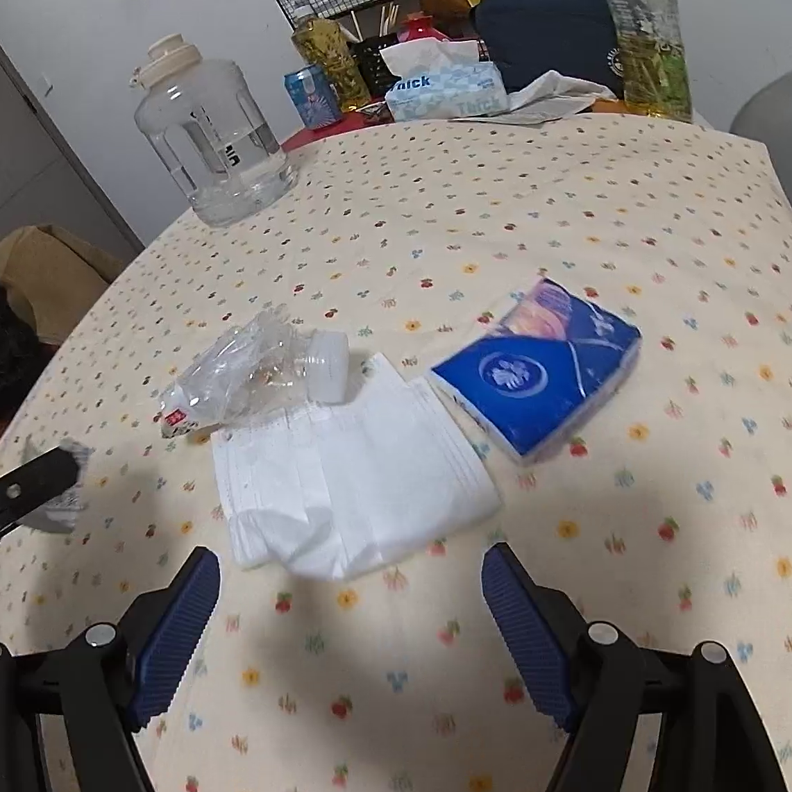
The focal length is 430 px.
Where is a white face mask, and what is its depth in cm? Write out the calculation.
Location: (348, 481)
Endpoints: (230, 536), (456, 423)
Size in pixels = √((456 − 230)² + (536 − 423)²) = 253 px
Real size ≈ 10.1 cm
Depth = focal length × real size ÷ size in pixels = 430 × 10.1 ÷ 253 = 17.2 cm
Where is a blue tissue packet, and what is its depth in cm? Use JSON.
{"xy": [543, 370], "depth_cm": 14.1}
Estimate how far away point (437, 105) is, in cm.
36.7
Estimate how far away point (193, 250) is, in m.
0.402
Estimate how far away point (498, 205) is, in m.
0.246
